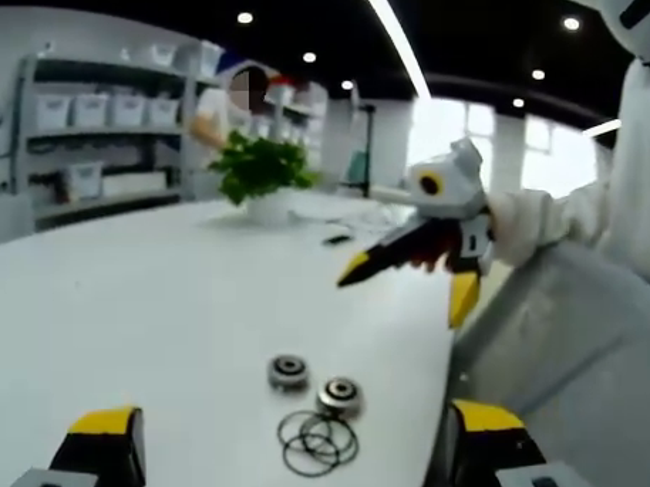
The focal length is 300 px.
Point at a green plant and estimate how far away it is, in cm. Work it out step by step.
Position in the image: (256, 168)
Opposite edges: (219, 172), (305, 152)
Apparent span = √((305 - 219)² + (172 - 152)²) = 88 px
Actual span ≈ 27.6 cm
Depth = focal length · actual span / apparent span = 300 · 27.6 / 88 = 94.1 cm
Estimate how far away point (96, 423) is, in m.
0.08
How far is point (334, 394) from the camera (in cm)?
24.6
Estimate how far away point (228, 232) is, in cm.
86.9
